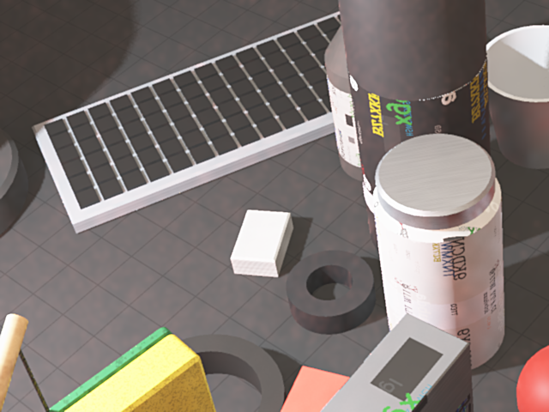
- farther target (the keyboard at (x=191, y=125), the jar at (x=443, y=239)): keyboard
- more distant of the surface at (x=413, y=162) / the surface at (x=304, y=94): surface at (x=304, y=94)
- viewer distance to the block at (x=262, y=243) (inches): 33.8
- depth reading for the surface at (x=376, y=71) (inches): 28.7
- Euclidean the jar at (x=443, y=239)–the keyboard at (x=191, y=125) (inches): 13.1
